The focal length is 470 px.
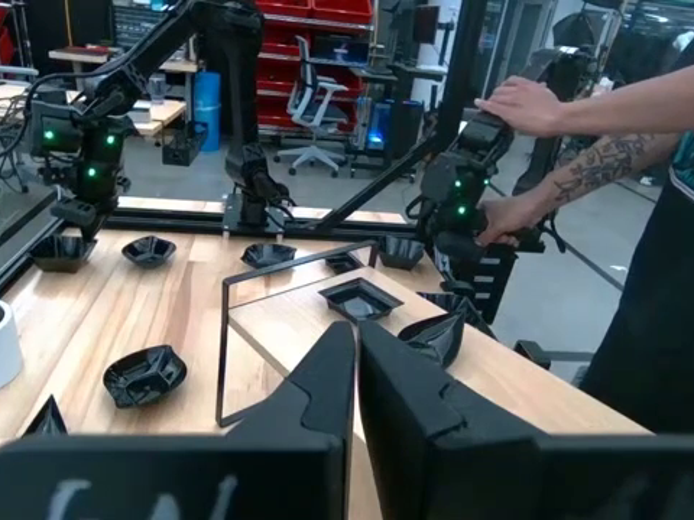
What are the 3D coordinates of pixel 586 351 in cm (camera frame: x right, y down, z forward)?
(111.6, 43.1, 226.0)

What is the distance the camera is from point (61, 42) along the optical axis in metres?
3.537

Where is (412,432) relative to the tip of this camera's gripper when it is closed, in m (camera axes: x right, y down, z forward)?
(0.007, 0.004, -0.044)

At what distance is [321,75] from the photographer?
13.146 ft

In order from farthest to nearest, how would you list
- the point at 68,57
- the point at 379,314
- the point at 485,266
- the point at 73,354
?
the point at 68,57
the point at 485,266
the point at 73,354
the point at 379,314

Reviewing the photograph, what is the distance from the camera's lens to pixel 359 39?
395.3cm

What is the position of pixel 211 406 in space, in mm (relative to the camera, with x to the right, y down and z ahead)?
(-153, 166, 517)

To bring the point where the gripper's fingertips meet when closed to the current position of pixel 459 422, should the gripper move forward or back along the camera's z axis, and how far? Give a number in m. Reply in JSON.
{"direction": "back", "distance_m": 0.048}

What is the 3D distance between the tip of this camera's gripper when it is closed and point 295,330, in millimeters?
326

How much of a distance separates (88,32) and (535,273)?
378.2 centimetres

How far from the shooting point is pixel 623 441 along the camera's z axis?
0.036 m

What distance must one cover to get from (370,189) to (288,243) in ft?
0.644

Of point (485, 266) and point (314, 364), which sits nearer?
point (314, 364)

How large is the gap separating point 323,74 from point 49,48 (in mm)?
2191

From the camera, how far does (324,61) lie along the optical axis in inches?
152.00

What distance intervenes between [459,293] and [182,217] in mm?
562

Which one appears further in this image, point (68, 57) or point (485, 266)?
point (68, 57)

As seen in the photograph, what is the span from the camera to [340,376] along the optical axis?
7.5 centimetres

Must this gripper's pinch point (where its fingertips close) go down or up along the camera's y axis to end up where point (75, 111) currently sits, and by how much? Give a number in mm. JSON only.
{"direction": "up", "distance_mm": 231}

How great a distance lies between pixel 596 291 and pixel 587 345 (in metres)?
0.661

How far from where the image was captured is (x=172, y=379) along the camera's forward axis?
20.17 inches

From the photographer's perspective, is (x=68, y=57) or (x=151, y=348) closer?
(x=151, y=348)

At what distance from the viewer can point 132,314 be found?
25.52 inches

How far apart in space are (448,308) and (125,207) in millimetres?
679

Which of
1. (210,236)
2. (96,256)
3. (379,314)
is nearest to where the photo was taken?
(379,314)

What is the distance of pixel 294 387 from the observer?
0.233ft

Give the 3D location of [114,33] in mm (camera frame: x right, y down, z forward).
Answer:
(-1890, -1843, 3676)
